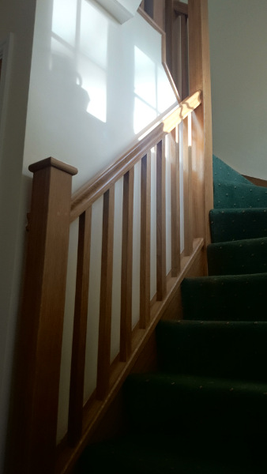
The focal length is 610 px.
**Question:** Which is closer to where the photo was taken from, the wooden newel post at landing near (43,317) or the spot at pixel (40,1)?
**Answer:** the wooden newel post at landing near (43,317)

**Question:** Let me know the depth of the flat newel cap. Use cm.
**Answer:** 150 cm

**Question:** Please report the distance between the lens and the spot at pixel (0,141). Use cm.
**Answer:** 165 cm

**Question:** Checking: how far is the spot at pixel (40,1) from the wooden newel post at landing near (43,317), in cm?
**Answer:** 88 cm

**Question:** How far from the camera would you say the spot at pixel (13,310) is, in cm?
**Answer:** 149 cm

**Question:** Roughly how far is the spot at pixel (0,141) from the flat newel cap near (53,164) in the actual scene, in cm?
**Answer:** 23 cm

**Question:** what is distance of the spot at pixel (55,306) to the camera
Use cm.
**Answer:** 147 cm

